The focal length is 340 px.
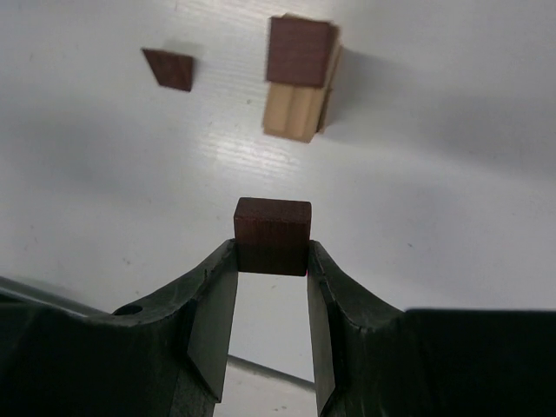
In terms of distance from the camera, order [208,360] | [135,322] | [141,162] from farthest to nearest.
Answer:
[141,162] > [208,360] > [135,322]

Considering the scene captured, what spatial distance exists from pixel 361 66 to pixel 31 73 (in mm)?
297

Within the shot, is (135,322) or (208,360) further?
(208,360)

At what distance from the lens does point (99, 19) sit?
28.0 cm

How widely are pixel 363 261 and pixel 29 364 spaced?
0.298 metres

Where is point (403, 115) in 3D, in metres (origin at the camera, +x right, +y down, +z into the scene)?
(0.091, -0.070, 0.261)

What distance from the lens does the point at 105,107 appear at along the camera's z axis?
0.309 meters

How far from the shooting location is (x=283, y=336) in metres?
0.364

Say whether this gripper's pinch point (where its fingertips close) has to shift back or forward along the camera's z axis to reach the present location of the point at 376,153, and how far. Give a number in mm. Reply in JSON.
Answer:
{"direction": "forward", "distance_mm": 126}

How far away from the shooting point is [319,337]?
0.095 m

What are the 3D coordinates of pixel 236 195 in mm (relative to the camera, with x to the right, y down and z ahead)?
(-44, -10, 315)

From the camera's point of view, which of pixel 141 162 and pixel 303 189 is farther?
pixel 141 162

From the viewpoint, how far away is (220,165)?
307mm

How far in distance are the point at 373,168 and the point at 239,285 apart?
0.585 feet

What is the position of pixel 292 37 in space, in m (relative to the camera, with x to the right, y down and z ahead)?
(0.003, -0.081, 0.162)

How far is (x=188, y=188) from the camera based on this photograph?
32.2 cm

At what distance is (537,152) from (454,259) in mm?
104

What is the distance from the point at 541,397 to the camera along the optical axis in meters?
0.028

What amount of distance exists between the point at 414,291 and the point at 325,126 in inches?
6.76

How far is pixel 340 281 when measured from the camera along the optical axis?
97mm

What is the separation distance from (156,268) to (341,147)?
0.768ft

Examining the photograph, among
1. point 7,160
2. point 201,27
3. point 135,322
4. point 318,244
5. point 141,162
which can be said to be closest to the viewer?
point 135,322

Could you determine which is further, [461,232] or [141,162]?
[141,162]

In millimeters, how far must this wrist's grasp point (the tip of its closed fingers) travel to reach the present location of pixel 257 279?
204

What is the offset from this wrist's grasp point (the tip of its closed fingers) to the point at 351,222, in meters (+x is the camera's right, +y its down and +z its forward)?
(0.064, -0.004, 0.152)

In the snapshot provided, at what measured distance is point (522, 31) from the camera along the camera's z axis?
8.91 inches

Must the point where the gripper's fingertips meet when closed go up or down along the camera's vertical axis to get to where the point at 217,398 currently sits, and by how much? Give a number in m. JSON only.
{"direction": "down", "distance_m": 0.041}
